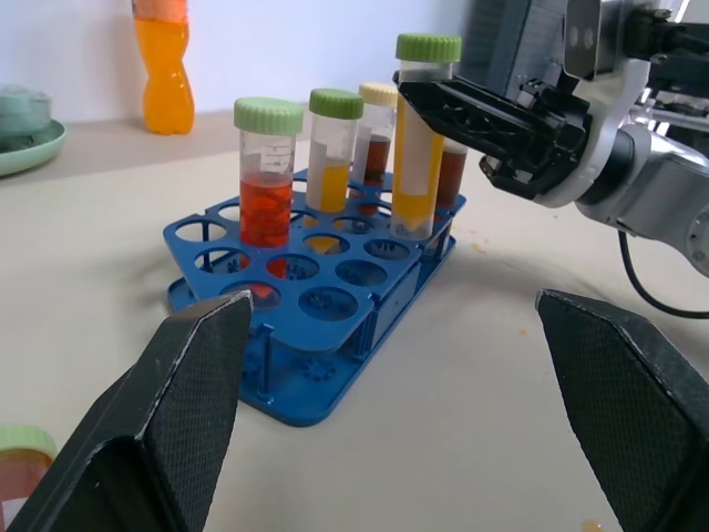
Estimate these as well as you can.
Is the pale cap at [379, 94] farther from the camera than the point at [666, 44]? yes
